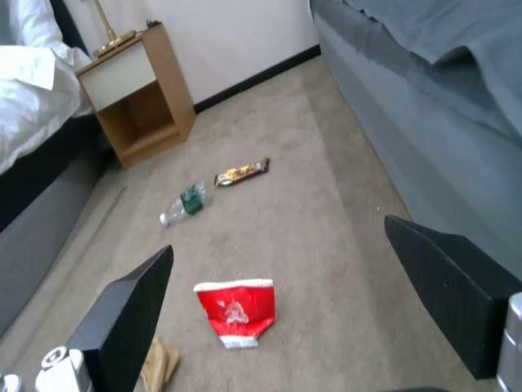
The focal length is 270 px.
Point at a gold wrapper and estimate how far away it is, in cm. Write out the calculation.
Pixel: (234, 175)
Endpoints: (214, 182), (269, 162)
Size in the image = √((269 − 214)² + (182 − 162)²) = 59 px
Physical size ≈ 20.3 cm
Distance = focal length × physical size / size in the image = 270 × 20.3 / 59 = 92.9 cm
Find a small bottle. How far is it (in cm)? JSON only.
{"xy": [196, 196], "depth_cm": 87.5}
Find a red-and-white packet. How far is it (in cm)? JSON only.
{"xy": [240, 306], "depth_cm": 50.5}
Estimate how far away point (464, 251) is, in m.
0.09
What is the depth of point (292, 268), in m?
0.59
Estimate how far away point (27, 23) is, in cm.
130.3
